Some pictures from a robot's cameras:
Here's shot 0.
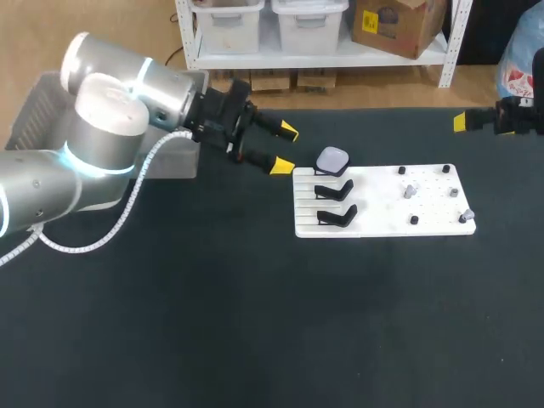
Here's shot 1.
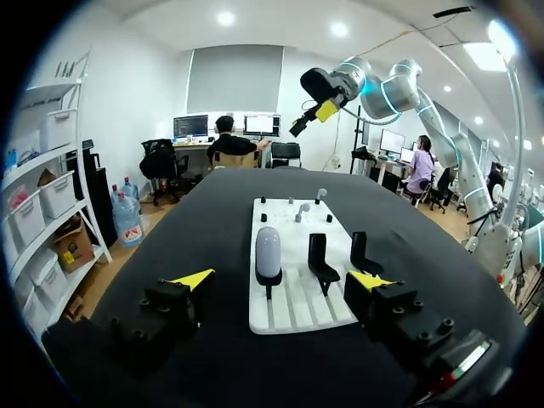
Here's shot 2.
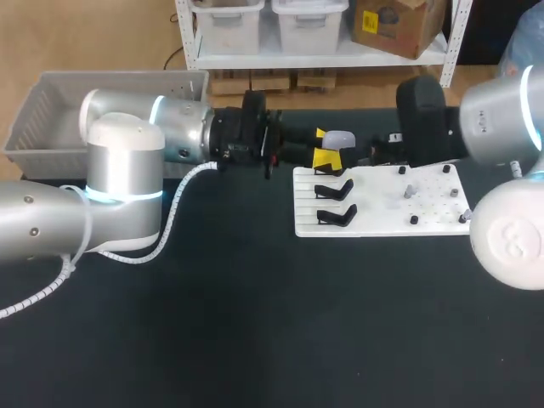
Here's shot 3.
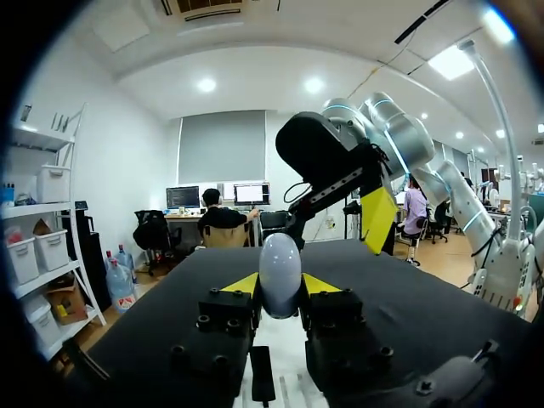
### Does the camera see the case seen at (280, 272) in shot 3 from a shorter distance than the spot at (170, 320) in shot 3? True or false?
true

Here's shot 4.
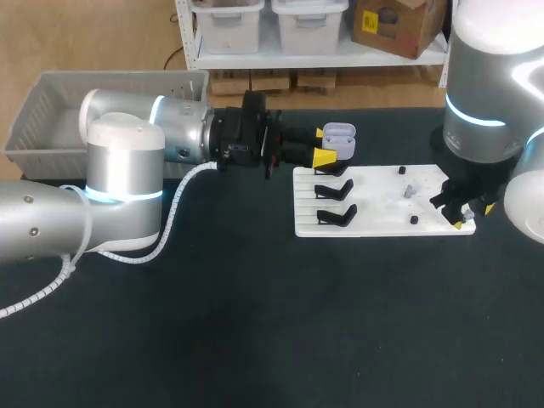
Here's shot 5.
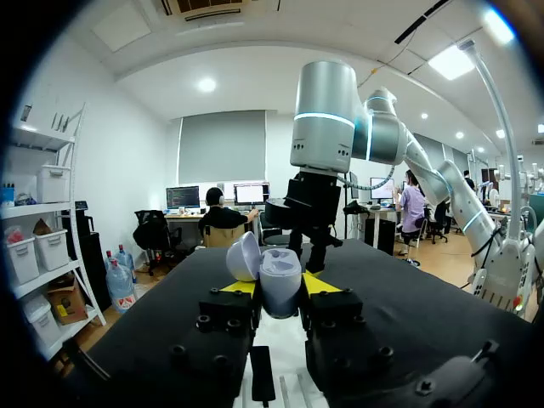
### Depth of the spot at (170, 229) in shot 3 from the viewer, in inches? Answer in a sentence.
The camera is 94.3 inches from the spot at (170, 229) in shot 3.

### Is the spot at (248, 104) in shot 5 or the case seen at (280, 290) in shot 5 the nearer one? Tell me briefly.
Closer: the case seen at (280, 290) in shot 5

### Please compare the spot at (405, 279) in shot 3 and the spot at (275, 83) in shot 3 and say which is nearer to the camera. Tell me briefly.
The spot at (405, 279) in shot 3, I think.

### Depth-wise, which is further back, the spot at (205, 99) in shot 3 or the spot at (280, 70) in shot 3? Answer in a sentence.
The spot at (205, 99) in shot 3 is farther.

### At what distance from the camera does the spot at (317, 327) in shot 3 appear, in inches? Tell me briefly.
2.5 inches from the camera.

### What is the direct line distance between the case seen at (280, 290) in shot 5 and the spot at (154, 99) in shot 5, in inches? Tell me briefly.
Close to 118.3 inches.

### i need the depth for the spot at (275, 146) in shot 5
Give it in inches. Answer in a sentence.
Its depth is about 114.4 inches.

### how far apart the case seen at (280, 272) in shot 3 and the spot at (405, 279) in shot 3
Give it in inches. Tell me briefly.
Straight line: 15.7 inches.

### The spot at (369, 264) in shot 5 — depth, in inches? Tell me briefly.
17.6 inches or so.

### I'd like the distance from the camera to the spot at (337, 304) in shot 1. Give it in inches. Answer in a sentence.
I'd say 6.2 inches.

